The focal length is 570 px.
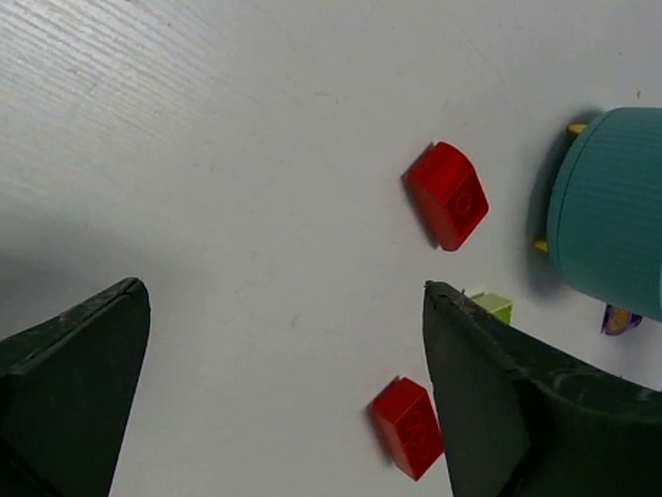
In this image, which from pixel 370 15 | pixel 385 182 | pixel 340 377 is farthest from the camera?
pixel 340 377

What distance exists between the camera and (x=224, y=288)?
265mm

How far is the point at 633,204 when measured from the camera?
0.361 metres

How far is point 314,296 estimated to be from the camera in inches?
11.97

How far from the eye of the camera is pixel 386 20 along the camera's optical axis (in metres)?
0.284

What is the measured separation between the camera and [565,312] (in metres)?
0.507

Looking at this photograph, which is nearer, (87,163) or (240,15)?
(87,163)

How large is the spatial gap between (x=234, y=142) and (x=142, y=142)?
0.042m

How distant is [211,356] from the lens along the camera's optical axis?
0.889ft

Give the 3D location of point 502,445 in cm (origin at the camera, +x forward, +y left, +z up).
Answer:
(9.1, -2.7, -3.1)

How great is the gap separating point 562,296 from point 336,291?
0.268 metres

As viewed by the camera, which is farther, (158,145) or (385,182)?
(385,182)

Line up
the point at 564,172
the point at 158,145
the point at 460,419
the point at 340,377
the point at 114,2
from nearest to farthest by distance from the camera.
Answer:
1. the point at 460,419
2. the point at 114,2
3. the point at 158,145
4. the point at 340,377
5. the point at 564,172

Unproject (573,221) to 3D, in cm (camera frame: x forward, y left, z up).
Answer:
(39.3, -16.5, 1.8)

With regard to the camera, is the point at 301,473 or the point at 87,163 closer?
the point at 87,163

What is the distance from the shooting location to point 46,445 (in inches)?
3.59

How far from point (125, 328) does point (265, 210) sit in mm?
145

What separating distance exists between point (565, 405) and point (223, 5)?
0.682 feet

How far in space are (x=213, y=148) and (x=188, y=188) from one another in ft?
0.067

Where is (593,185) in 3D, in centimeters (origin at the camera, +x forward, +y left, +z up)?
(38.1, -17.3, 4.2)

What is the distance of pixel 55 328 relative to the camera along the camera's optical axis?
0.104m

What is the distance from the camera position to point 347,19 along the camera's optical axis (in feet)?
0.880
